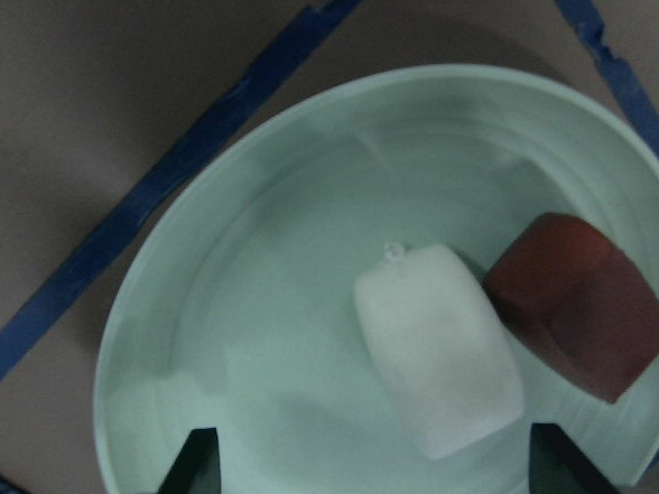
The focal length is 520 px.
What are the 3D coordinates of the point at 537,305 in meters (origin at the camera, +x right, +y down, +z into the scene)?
(0.058, 0.016, 0.145)

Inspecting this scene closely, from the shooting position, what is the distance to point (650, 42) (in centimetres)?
17.4

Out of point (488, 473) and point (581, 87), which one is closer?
point (581, 87)

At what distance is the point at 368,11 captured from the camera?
152mm

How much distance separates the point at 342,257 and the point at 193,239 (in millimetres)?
49

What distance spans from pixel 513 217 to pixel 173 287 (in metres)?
0.113

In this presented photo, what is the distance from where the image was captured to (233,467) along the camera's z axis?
0.177 m

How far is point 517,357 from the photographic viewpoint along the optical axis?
193 mm

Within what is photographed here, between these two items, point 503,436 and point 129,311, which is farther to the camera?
point 503,436

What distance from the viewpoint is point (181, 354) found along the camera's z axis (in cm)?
16.0

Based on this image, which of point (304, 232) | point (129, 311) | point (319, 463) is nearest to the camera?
point (129, 311)

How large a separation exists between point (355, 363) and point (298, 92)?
3.61 inches

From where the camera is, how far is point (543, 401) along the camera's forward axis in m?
0.200

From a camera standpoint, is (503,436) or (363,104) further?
(503,436)

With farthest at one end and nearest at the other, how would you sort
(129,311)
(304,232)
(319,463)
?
1. (319,463)
2. (304,232)
3. (129,311)

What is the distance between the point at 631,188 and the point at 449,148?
0.061 meters

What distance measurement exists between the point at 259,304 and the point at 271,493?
2.83 inches

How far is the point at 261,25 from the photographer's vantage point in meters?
0.147

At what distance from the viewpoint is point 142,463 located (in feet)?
0.516

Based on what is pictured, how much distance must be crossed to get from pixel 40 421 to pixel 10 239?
61 millimetres

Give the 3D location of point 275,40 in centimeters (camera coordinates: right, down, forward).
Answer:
(-1.5, -5.9, 14.9)

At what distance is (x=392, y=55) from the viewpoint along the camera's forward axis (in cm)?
15.7

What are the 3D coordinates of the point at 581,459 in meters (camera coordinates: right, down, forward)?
(0.060, 0.051, 0.124)
